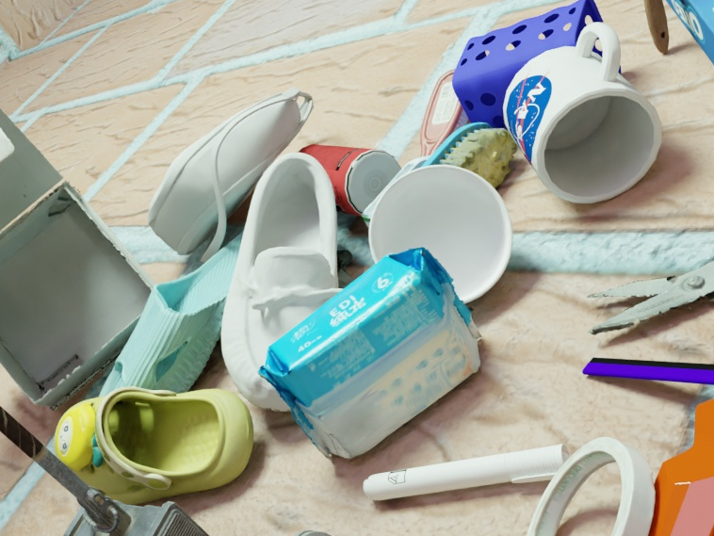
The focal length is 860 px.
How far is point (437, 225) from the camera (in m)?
0.62
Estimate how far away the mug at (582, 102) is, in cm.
65.2
